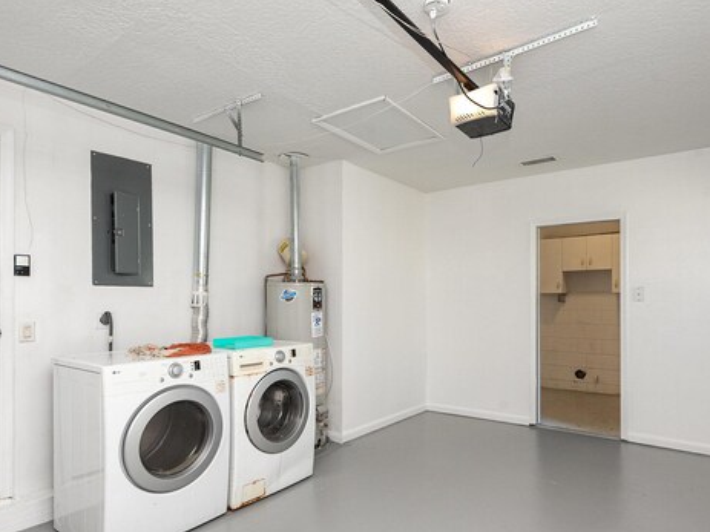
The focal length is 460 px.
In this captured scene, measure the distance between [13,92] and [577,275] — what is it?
5958mm

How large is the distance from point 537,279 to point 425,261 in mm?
1207

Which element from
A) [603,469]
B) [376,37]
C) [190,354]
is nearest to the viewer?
[376,37]

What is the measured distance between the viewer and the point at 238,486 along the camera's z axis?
8.71ft

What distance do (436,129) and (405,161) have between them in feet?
2.48

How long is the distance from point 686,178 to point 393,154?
2.32m

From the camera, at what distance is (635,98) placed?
2668mm

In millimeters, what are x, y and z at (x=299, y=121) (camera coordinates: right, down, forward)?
(-356, -949, 3144)

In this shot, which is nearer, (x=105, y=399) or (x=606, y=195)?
(x=105, y=399)

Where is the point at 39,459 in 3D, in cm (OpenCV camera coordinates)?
(-174, 108, 264)

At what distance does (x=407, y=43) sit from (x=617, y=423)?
12.9 ft

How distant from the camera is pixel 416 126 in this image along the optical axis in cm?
313

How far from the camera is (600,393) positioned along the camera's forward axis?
18.4 ft

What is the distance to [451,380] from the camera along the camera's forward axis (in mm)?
4747

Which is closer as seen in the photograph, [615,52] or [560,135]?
[615,52]

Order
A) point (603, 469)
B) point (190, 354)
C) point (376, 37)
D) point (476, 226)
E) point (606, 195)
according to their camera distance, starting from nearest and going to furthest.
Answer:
point (376, 37) < point (190, 354) < point (603, 469) < point (606, 195) < point (476, 226)

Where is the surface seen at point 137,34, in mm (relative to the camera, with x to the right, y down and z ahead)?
(-962, -1027, 2177)

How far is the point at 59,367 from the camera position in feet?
8.24

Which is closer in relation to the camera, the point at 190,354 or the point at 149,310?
the point at 190,354

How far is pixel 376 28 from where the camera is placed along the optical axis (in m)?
2.06

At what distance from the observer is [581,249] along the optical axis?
5.73 m

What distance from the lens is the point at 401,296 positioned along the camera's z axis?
15.1ft

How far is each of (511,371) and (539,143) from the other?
2155 mm
